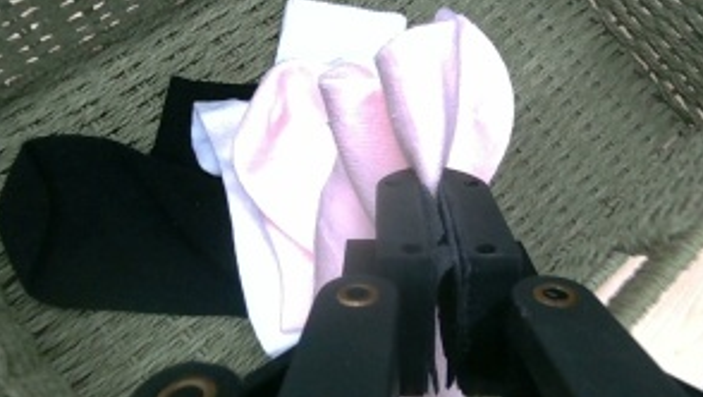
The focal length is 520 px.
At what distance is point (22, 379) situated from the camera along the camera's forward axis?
20.5 cm

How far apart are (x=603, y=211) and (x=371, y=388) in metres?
0.289

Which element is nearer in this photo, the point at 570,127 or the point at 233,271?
the point at 233,271

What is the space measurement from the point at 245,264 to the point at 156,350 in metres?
0.064

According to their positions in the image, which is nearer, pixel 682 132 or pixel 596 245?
pixel 596 245

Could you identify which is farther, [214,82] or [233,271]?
[214,82]

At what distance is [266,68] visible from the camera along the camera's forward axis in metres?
0.289

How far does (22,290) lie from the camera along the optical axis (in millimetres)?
248

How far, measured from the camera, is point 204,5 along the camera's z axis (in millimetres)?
292

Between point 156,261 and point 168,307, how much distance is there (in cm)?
2.3

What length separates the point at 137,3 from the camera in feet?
0.900

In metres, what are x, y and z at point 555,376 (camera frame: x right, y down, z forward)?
(0.023, 0.020, 0.058)

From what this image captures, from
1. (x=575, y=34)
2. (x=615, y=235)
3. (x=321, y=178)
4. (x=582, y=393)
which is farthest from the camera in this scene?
(x=575, y=34)

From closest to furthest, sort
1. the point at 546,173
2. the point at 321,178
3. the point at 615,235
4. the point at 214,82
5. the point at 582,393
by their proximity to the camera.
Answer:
the point at 582,393 → the point at 321,178 → the point at 615,235 → the point at 214,82 → the point at 546,173

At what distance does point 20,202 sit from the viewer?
0.238 meters

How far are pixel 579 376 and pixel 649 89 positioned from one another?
333 millimetres

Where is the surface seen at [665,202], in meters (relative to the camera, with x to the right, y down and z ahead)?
(0.149, 0.002, 0.237)

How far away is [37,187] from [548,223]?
0.263 meters

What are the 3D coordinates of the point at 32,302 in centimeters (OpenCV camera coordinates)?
(-14.6, 4.8, 24.7)

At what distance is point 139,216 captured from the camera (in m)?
0.247

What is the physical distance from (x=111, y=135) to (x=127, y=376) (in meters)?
0.118

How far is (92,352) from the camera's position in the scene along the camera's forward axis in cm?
24.8

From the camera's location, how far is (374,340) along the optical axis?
63mm
